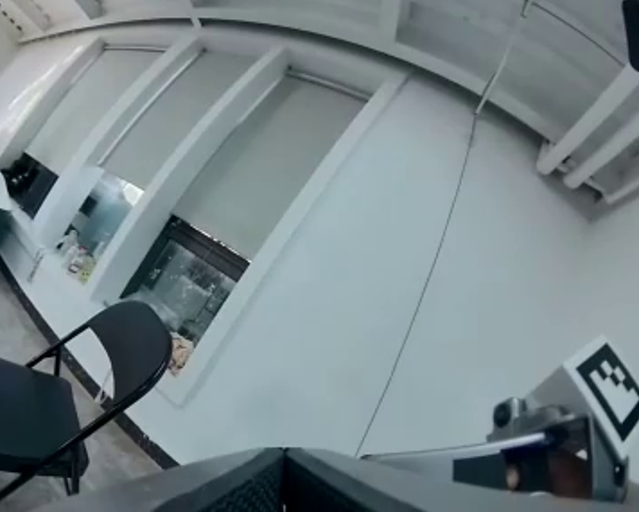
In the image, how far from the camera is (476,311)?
3.899ft

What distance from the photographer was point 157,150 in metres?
1.764

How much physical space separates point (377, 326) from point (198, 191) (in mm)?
1378

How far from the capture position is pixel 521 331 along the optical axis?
1.148m

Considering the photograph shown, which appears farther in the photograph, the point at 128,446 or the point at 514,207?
the point at 514,207

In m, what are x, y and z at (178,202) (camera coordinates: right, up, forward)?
(-0.914, 0.386, 1.667)

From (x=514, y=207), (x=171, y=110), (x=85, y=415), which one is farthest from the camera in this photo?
(x=171, y=110)

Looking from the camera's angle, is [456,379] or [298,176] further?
[298,176]

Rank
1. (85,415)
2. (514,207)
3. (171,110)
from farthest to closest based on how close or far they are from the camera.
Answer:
(171,110) → (514,207) → (85,415)

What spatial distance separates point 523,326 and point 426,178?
877mm

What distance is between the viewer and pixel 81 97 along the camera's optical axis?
7.187ft

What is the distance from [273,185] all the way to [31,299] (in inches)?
75.03

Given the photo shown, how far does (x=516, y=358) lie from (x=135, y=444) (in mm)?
1964

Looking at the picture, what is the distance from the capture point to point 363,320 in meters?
1.199

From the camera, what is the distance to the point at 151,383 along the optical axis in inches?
19.55

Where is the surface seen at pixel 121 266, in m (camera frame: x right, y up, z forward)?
(-1.219, -0.023, 1.426)

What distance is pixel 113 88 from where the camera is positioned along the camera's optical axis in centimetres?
216.1

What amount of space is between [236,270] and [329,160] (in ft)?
2.680

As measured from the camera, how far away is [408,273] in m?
1.263

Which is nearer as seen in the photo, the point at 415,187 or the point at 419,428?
the point at 419,428

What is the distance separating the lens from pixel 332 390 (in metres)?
1.099

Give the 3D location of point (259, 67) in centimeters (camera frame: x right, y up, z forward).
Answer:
(-37.9, 134.8, 176.4)

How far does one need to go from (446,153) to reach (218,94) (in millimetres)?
1639
